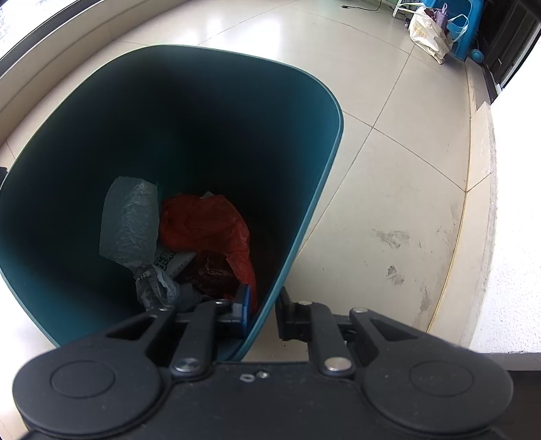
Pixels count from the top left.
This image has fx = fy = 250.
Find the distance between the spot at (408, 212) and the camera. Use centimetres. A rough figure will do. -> 42
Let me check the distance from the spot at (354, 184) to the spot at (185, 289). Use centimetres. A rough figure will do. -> 33
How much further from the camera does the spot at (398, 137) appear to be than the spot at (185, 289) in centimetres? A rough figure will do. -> 21
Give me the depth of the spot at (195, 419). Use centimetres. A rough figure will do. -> 4
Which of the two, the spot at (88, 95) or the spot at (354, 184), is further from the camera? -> spot at (354, 184)
